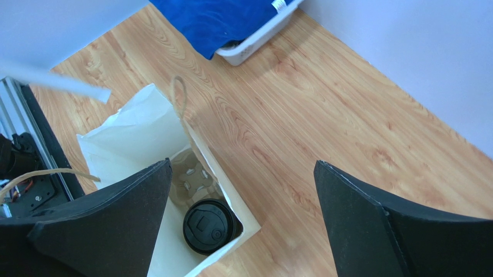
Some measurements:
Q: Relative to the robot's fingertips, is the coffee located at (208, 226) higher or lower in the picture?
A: Lower.
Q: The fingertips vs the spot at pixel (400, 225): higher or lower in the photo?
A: Higher.
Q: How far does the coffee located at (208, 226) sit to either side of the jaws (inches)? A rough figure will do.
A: 2 in left.
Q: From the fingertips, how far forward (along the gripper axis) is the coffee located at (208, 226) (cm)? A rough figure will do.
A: Roughly 6 cm.
